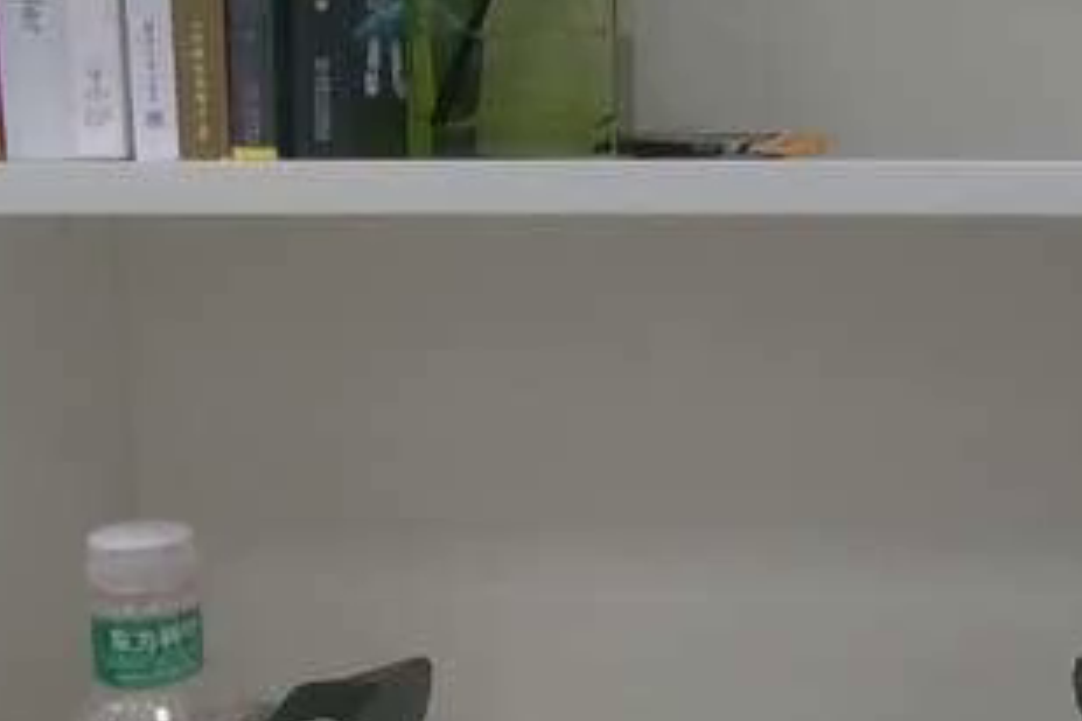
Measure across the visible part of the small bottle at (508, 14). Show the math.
Actual size ≈ 9.2 cm
Opposite edges: (407, 14), (628, 14)
Size in the image = 628 - 407 = 221 px
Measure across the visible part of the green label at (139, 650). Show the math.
Actual size ≈ 3.8 cm
Opposite edges: (96, 654), (201, 646)
Size in the image = √((201 - 96)² + (654 - 646)²) = 105 px
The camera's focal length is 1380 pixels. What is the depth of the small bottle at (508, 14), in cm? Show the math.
Depth = focal length · actual size / size in the image = 1380 · 9.2 / 221 = 57.4 cm
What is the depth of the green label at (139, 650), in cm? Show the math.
Depth = focal length · actual size / size in the image = 1380 · 3.8 / 105 = 49.9 cm
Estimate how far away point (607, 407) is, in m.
0.725
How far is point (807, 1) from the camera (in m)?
0.690
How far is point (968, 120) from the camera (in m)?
0.694
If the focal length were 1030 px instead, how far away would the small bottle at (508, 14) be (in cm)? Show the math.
Depth = focal length · actual size / size in the image = 1030 · 9.2 / 221 = 42.9 cm
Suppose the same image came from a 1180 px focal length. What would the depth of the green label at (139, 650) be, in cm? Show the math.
Depth = focal length · actual size / size in the image = 1180 · 3.8 / 105 = 42.7 cm
